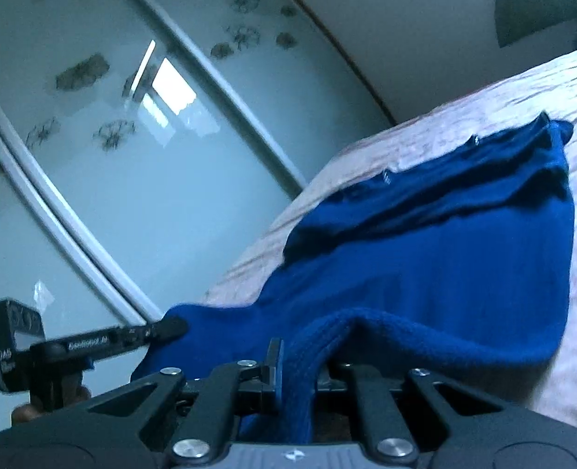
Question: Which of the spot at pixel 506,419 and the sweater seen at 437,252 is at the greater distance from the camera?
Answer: The sweater seen at 437,252 lies farther out.

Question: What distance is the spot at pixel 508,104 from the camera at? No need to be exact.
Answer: Roughly 51 cm.

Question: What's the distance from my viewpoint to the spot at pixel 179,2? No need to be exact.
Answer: It's roughly 114 cm from the lens.

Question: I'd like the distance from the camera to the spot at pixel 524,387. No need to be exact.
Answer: 14 cm or so.

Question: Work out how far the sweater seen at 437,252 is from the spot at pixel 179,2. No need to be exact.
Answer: My estimate is 142 cm.

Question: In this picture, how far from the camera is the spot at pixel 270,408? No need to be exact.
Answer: I'd say 9 cm.

